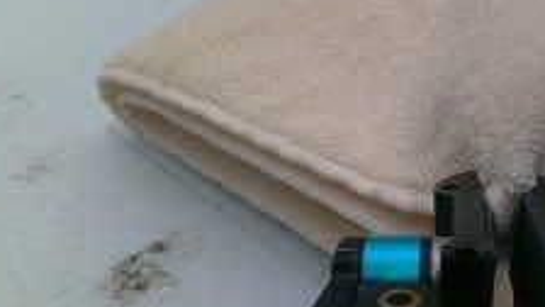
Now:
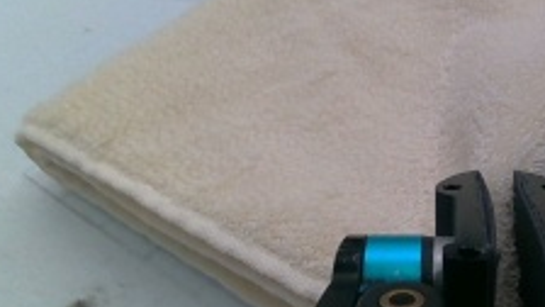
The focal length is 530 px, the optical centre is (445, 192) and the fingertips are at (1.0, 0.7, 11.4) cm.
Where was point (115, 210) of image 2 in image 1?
[189, 155]
